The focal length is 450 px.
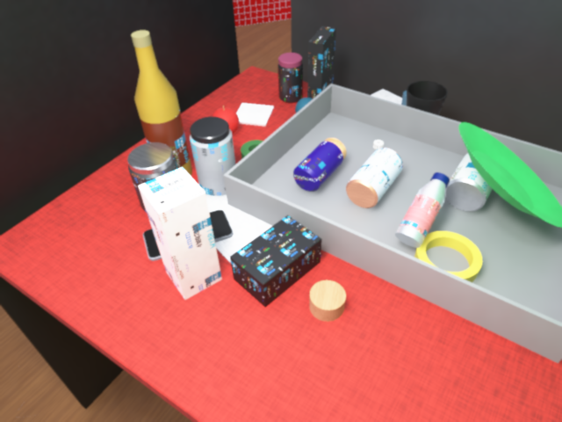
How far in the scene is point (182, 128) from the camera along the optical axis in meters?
0.88

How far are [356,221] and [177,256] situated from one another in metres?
0.35

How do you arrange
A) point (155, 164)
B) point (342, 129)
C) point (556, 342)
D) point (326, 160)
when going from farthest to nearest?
point (342, 129) → point (326, 160) → point (155, 164) → point (556, 342)

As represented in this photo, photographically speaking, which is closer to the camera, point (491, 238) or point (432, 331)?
point (432, 331)

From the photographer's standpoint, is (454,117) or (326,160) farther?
(454,117)

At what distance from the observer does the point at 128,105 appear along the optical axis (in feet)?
3.46

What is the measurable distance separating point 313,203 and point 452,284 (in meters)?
0.31

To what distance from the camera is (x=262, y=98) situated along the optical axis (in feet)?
3.86

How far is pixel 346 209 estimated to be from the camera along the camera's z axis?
0.86 metres

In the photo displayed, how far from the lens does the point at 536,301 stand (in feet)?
2.31

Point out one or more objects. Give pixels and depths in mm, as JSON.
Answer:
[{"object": "bottle", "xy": [158, 103], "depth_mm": 806}, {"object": "cylinder", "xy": [327, 301], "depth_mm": 684}, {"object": "box", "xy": [320, 61], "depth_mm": 1032}]

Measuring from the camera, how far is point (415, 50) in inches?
48.92

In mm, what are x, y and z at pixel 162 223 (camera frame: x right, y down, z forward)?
(-160, 17, 606)

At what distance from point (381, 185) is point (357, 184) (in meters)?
0.04

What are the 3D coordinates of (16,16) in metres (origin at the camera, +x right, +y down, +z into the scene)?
(-0.456, -0.335, 0.776)

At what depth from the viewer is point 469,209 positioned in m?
0.84

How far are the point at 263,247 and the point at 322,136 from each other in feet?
1.34

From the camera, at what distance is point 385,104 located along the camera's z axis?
100.6cm
